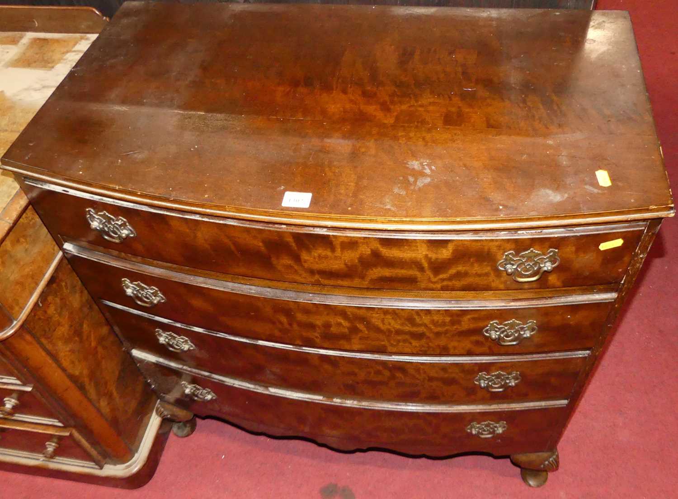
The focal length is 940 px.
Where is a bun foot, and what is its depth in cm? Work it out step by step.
Pixel: (536, 466)
Edges: (520, 469), (559, 462)
Span in the image = √((559 − 520)² + (469 − 462)²) = 40 px
Actual span ≈ 8.0 cm
Distance from the camera = focal length × actual span ÷ span in the image = 940 × 8.0 ÷ 40 = 188.0 cm
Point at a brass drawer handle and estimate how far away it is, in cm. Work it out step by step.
Pixel: (528, 264)
Edges: (497, 268), (559, 260)
Span in the image = √((559 − 497)² + (268 − 260)²) = 63 px
Actual span ≈ 9.3 cm
Distance from the camera = focal length × actual span ÷ span in the image = 940 × 9.3 ÷ 63 = 138.8 cm
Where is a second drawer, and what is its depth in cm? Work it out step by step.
Pixel: (347, 312)
Edges: (87, 287), (595, 336)
Span in the image = √((595 − 87)² + (336 − 287)²) = 510 px
Actual span ≈ 83.7 cm
Distance from the camera = focal length × actual span ÷ span in the image = 940 × 83.7 ÷ 510 = 154.3 cm
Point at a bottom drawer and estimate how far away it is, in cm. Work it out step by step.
Pixel: (363, 418)
Edges: (153, 384), (556, 439)
Span in the image = √((556 − 153)² + (439 − 384)²) = 407 px
Actual span ≈ 77.6 cm
Distance from the camera = focal length × actual span ÷ span in the image = 940 × 77.6 ÷ 407 = 179.2 cm
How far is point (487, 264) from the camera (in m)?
1.404
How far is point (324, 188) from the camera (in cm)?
138.9
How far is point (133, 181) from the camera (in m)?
1.435
